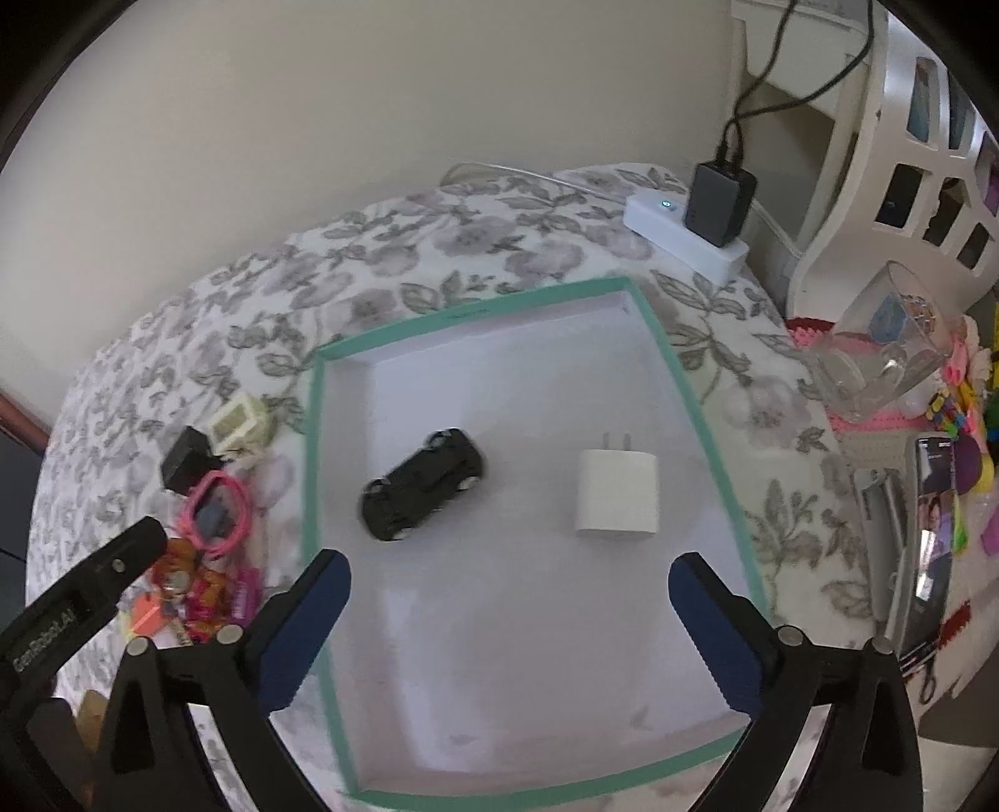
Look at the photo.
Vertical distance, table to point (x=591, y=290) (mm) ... 22
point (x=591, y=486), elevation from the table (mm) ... 30
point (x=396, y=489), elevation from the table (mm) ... 26
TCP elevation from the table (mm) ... 80
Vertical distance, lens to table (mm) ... 212
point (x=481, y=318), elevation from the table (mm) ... 17
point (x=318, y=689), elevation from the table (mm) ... 0
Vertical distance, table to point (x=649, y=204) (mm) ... 29
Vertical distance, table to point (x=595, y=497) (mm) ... 30
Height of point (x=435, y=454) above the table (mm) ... 28
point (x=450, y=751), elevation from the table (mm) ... 0
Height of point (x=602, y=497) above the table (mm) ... 30
